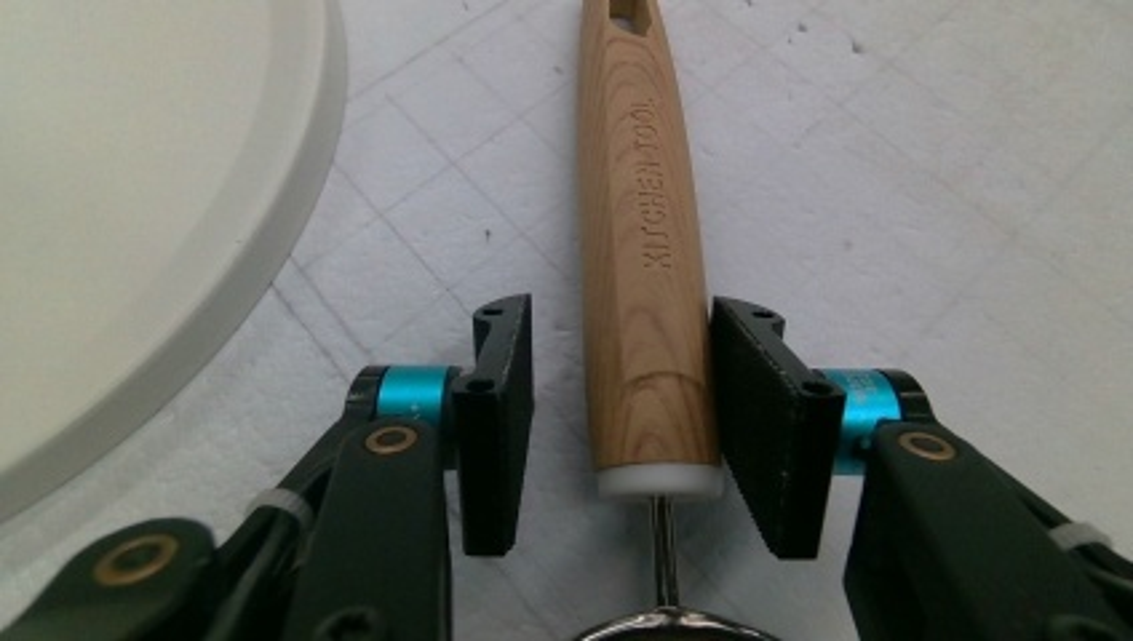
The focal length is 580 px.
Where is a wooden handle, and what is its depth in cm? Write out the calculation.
Pixel: (642, 265)
Edges: (582, 237), (697, 228)
Size in the image = √((697 − 582)² + (237 − 228)²) = 115 px
Actual size ≈ 2.1 cm
Distance = focal length × actual size ÷ size in the image = 580 × 2.1 ÷ 115 = 10.6 cm
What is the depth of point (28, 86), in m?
0.12
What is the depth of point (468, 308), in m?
0.12
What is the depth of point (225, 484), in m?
0.10
